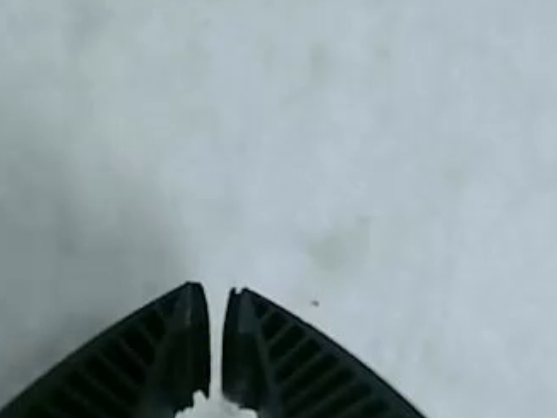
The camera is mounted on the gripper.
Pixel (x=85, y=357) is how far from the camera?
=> 11.3 centimeters
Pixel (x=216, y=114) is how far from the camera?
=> 16.0 centimeters
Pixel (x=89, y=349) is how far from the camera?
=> 11.5 centimeters
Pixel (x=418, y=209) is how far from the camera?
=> 17.5 centimeters
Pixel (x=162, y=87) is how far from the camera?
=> 15.6 centimeters
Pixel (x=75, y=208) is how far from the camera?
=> 15.0 centimeters
